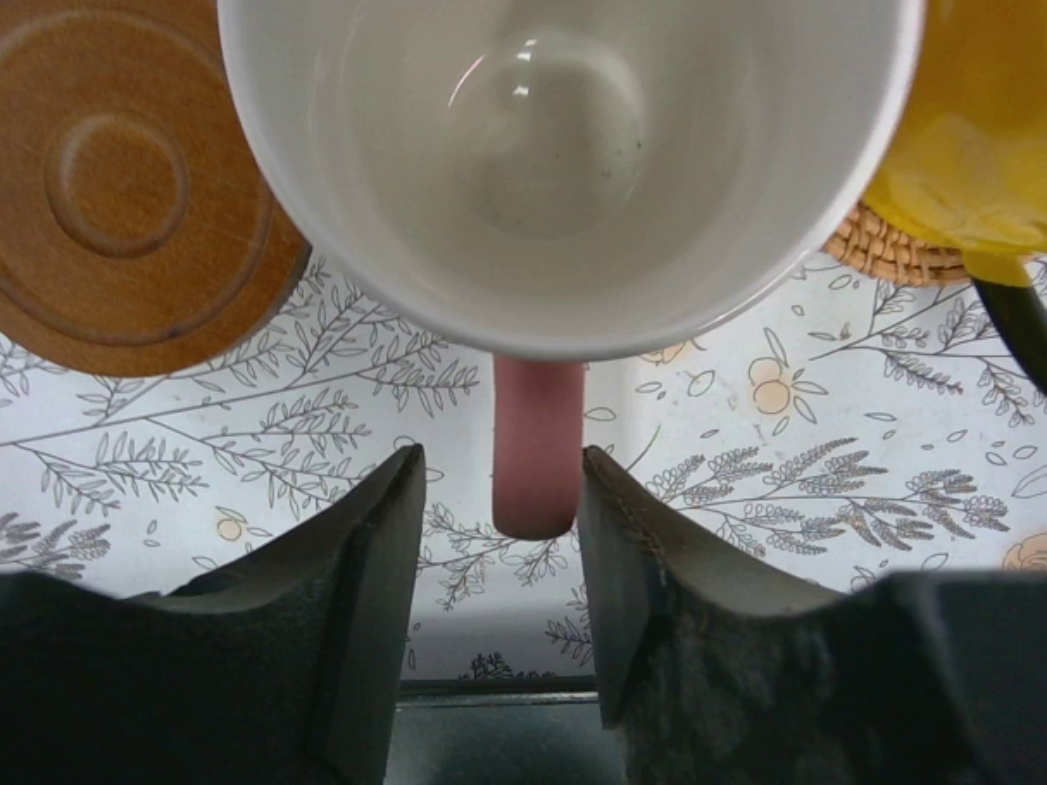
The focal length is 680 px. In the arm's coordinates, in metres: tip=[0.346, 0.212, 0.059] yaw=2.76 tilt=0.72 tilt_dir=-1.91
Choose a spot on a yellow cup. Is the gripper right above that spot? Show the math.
Yellow cup: pixel (980, 113)
Spot straight below the gripper: (499, 463)
Offset right in the picture ≈ 0.085 m
Offset up in the picture ≈ 0.068 m
Picture right, in the arm's axes = (cos(yaw), sin(yaw)) = (cos(2.76), sin(2.76)) = (-0.928, 0.372)
Picture up, in the arm's axes = (-sin(yaw), cos(yaw)) = (-0.372, -0.928)
Move = offset right × picture right + offset up × picture up = 0.085 × (-0.928, 0.372) + 0.068 × (-0.372, -0.928) = (-0.104, -0.031) m
Target = tip + move = (0.346, 0.212) + (-0.104, -0.031) = (0.242, 0.181) m
Distance to move = √((-0.104)² + (-0.031)²) = 0.109 m
Lined up (within 0.02 m)? 0.109 ≥ 0.02, so no
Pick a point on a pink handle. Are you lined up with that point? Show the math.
Pink handle: pixel (540, 449)
Spot straight below the gripper: (499, 463)
Offset right in the picture ≈ 0.009 m
Offset up in the picture ≈ 0.013 m
Picture right, in the arm's axes = (cos(yaw), sin(yaw)) = (cos(2.76), sin(2.76)) = (-0.928, 0.372)
Picture up, in the arm's axes = (-sin(yaw), cos(yaw)) = (-0.372, -0.928)
Move = offset right × picture right + offset up × picture up = 0.009 × (-0.928, 0.372) + 0.013 × (-0.372, -0.928) = (-0.013, -0.009) m
Target = tip + move = (0.346, 0.212) + (-0.013, -0.009) = (0.333, 0.203) m
Distance to move = √((-0.013)² + (-0.009)²) = 0.016 m
Lined up (within 0.02 m)? 0.016 < 0.02, so yes
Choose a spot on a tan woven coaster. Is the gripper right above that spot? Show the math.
Tan woven coaster: pixel (885, 247)
Spot straight below the gripper: (499, 463)
Offset right in the picture ≈ 0.104 m
Offset up in the picture ≈ 0.048 m
Picture right, in the arm's axes = (cos(yaw), sin(yaw)) = (cos(2.76), sin(2.76)) = (-0.928, 0.372)
Picture up, in the arm's axes = (-sin(yaw), cos(yaw)) = (-0.372, -0.928)
Move = offset right × picture right + offset up × picture up = 0.104 × (-0.928, 0.372) + 0.048 × (-0.372, -0.928) = (-0.114, -0.006) m
Target = tip + move = (0.346, 0.212) + (-0.114, -0.006) = (0.232, 0.206) m
Distance to move = √((-0.114)² + (-0.006)²) = 0.114 m
Lined up (within 0.02 m)? 0.114 ≥ 0.02, so no
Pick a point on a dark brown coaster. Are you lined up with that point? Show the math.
Dark brown coaster: pixel (107, 164)
Spot straight below the gripper: (499, 463)
Offset right in the picture ≈ -0.109 m
Offset up in the picture ≈ 0.071 m
Picture right, in the arm's axes = (cos(yaw), sin(yaw)) = (cos(2.76), sin(2.76)) = (-0.928, 0.372)
Picture up, in the arm's axes = (-sin(yaw), cos(yaw)) = (-0.372, -0.928)
Move = offset right × picture right + offset up × picture up = -0.109 × (-0.928, 0.372) + 0.071 × (-0.372, -0.928) = (0.075, -0.106) m
Target = tip + move = (0.346, 0.212) + (0.075, -0.106) = (0.421, 0.106) m
Distance to move = √(0.075² + (-0.106)²) = 0.130 m
Lined up (within 0.02 m)? 0.130 ≥ 0.02, so no
